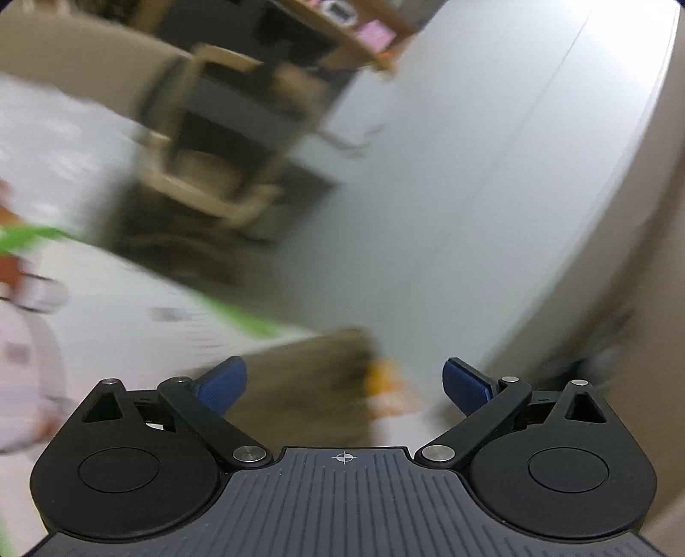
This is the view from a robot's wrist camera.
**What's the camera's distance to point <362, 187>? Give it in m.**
1.379m

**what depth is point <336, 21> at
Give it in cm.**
127.2cm

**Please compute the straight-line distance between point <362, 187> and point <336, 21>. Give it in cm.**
97.9cm

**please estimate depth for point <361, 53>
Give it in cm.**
148.8cm

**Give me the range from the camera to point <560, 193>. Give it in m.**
0.656m

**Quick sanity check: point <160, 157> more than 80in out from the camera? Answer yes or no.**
no

